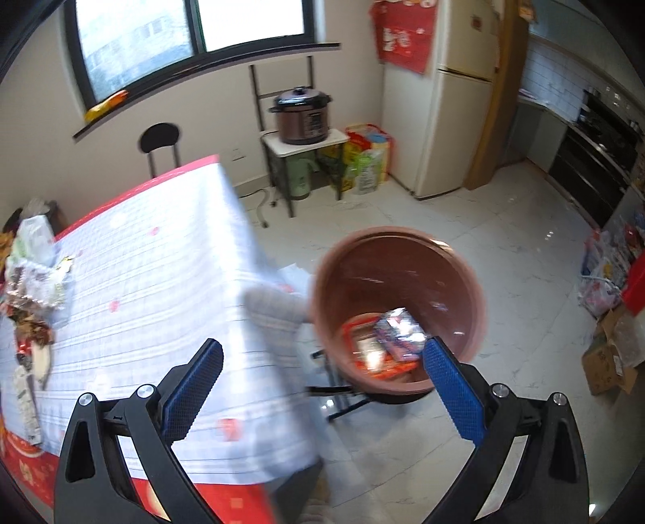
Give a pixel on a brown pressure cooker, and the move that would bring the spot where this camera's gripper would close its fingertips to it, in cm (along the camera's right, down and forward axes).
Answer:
(300, 117), offset (-9.4, -71.0, 83.1)

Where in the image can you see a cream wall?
(210, 108)

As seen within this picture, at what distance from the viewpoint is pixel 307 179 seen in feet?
4.630

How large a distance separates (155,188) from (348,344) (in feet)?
1.843

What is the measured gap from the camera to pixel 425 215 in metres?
1.369

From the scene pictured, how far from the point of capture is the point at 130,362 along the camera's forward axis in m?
0.238

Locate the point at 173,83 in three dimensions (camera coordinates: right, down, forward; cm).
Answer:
(-73.7, -92.1, 80.5)

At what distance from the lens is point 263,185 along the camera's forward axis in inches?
61.15

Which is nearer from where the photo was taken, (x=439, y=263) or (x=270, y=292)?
(x=270, y=292)

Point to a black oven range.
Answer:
(593, 161)

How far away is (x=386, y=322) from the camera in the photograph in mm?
488

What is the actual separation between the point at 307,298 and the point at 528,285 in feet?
4.566

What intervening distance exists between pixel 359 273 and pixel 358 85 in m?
1.444

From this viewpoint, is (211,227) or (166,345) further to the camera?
(211,227)

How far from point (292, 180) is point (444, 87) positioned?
98.4 centimetres

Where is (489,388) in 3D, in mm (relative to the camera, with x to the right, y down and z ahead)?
(58, 41, 63)

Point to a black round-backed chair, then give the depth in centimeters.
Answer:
(159,139), 76.7 centimeters

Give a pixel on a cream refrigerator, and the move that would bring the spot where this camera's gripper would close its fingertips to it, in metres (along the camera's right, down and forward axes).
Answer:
(455, 105), offset (0.691, -0.878, 0.808)

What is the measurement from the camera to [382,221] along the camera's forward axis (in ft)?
4.416

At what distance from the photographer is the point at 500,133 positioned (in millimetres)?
1166

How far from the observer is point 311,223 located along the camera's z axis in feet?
4.456

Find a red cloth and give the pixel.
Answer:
[403, 34]

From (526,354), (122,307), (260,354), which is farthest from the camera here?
(526,354)
